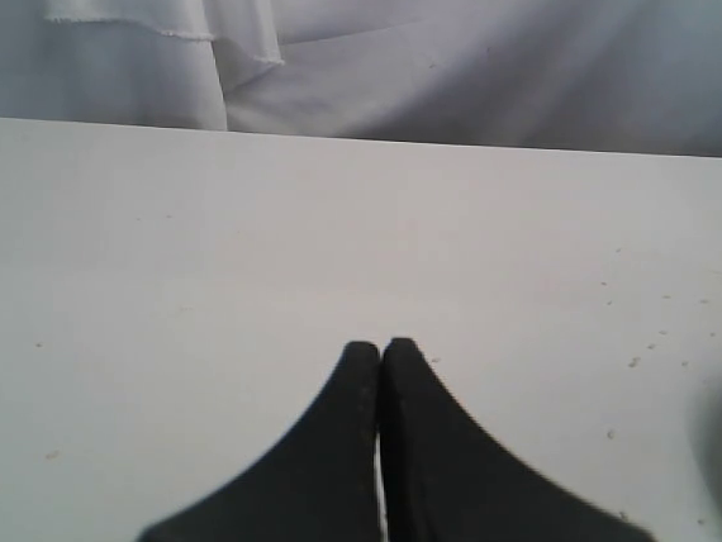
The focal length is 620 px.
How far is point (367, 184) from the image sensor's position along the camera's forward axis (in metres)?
0.569

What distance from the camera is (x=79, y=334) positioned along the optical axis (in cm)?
40.8

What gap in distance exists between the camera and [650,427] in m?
0.346

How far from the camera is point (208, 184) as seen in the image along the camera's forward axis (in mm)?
564

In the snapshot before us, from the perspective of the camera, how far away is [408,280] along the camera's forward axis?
45.3 centimetres

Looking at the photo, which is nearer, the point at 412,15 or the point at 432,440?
the point at 432,440

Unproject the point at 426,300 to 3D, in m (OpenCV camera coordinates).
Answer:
(0.046, 0.021, 0.434)

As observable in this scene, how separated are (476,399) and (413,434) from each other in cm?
29.0

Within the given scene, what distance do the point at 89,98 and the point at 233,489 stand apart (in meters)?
0.829

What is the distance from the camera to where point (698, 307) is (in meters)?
0.432

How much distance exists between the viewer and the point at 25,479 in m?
0.326

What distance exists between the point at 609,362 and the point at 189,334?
26.5 centimetres

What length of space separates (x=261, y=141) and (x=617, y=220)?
34.8cm

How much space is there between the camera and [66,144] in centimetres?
61.9

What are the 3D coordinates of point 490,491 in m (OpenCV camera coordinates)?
(0.014, 0.023, 0.068)

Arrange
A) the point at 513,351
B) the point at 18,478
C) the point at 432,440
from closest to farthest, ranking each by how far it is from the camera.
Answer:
1. the point at 432,440
2. the point at 18,478
3. the point at 513,351

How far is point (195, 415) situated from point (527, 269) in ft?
0.843

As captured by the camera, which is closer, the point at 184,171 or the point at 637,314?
the point at 637,314

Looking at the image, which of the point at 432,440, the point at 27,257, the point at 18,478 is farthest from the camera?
the point at 27,257

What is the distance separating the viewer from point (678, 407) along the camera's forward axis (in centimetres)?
35.7

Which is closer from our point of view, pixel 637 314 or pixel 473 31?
pixel 637 314

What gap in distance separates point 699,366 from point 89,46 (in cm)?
72.0

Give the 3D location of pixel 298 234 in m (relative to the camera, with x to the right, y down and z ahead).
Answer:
(-0.050, -0.029, 0.501)
